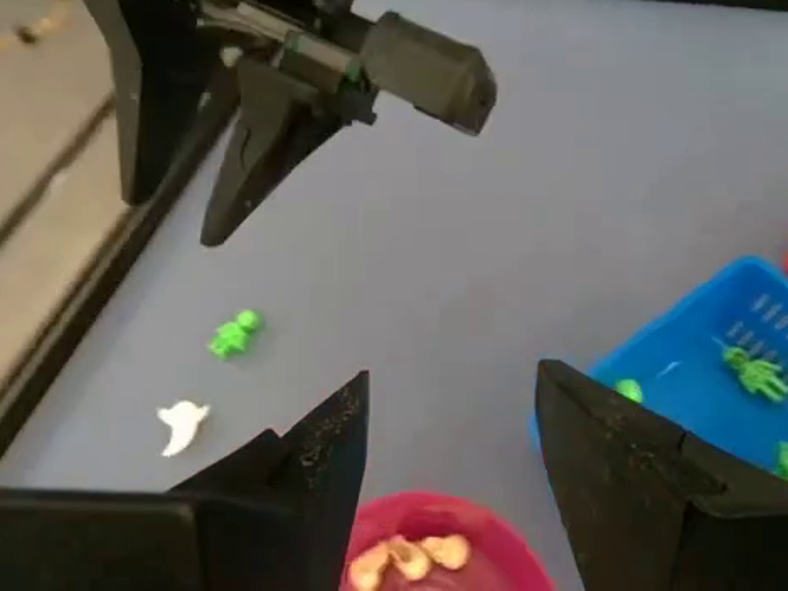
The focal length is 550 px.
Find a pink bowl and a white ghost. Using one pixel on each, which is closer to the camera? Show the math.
Pink bowl: at (416, 516), depth ≈ 26.1 cm
White ghost: at (186, 415), depth ≈ 32.1 cm
Depths: 26.1 < 32.1
Closer: pink bowl
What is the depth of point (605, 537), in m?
0.08
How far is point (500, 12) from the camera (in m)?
0.50
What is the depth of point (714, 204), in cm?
36.4
